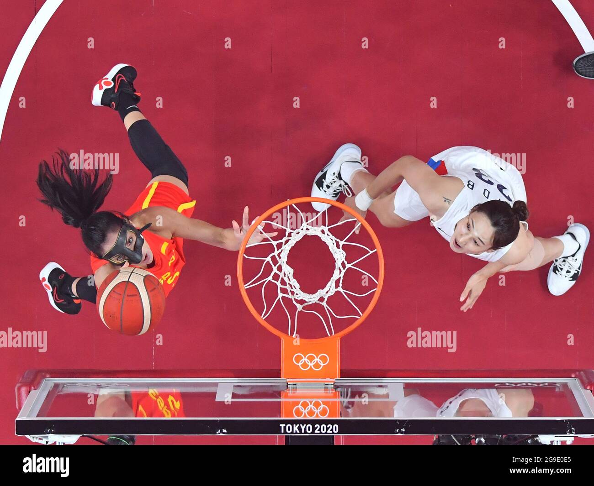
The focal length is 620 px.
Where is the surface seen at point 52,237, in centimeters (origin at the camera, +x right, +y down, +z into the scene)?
(-193, -5, 486)

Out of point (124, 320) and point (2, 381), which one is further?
point (2, 381)

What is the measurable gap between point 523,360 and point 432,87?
2279mm

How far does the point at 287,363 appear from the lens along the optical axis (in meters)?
3.67

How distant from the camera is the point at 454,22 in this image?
4824mm

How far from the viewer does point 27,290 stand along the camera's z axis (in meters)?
4.87

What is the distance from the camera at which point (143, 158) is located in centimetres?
460

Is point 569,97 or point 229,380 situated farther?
point 569,97

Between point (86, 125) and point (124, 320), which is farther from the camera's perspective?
point (86, 125)

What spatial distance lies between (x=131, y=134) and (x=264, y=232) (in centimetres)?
134

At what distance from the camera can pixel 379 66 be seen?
15.8 ft

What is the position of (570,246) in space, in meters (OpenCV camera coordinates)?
(2.09, 0.03, 4.69)

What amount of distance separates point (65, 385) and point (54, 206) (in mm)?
1432

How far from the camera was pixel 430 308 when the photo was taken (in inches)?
193

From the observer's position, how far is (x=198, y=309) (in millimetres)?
4906

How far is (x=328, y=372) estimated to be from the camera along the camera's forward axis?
144 inches

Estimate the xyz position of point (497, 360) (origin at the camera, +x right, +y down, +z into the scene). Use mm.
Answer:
(1594, 938, 4902)

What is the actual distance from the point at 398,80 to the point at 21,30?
2.98 m

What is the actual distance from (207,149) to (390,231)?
5.21 feet

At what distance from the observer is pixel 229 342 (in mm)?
4910

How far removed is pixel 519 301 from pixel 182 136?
2973mm
